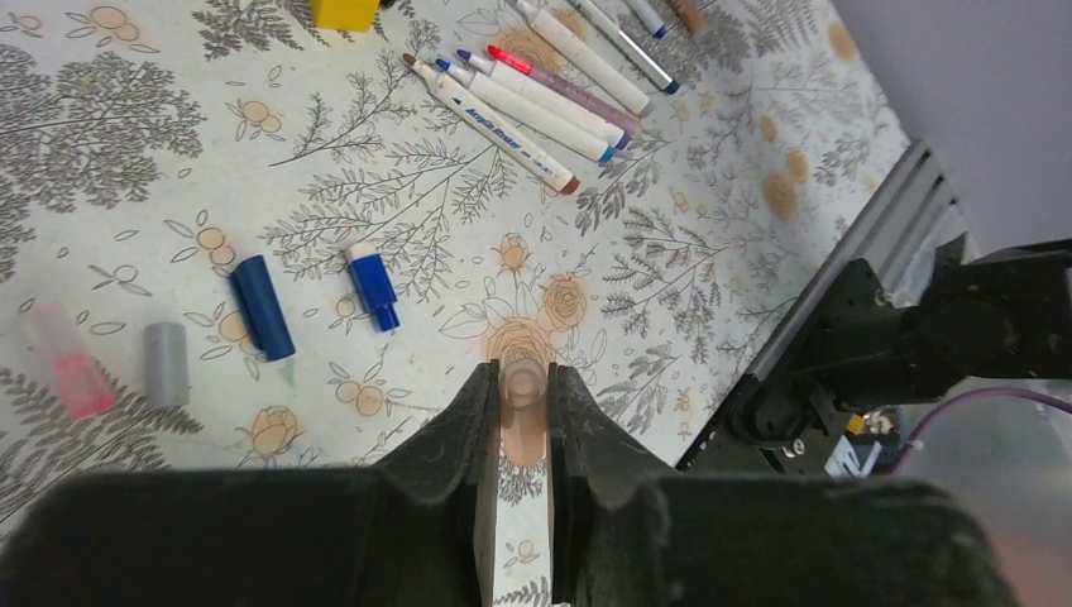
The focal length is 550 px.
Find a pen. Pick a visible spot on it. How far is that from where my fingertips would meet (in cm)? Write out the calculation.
Where the fingertips would meet: pixel (530, 378), depth ~ 14.9 cm
Pen: pixel (448, 91), depth ~ 27.6 cm
Forward = object depth - fingertip depth = 27.6 - 14.9 = 12.7 cm
Right of the fingertips ~ -4.4 cm
Down from the fingertips ~ -12.9 cm
Total distance = sqrt(forward**2 + right**2 + down**2) = sqrt(12.7**2 + (-4.4)**2 + (-12.9)**2) = 18.6 cm
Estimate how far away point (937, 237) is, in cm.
52.7
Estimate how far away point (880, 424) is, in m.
0.415
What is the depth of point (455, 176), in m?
0.279
